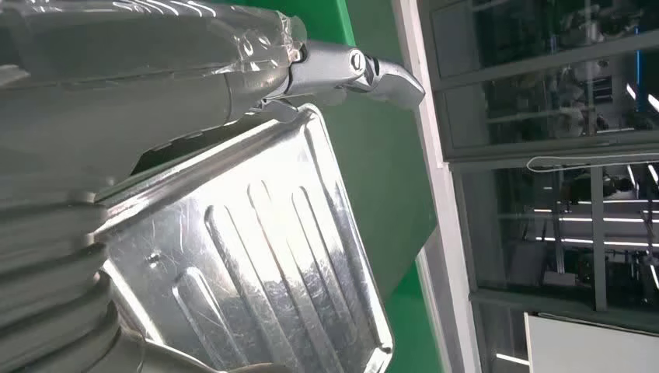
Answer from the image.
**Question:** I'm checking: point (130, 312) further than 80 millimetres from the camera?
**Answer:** Yep

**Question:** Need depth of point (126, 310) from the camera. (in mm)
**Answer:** About 172 millimetres

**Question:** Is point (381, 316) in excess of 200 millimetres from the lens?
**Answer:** Yep

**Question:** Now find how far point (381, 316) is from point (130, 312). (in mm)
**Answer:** About 282 millimetres

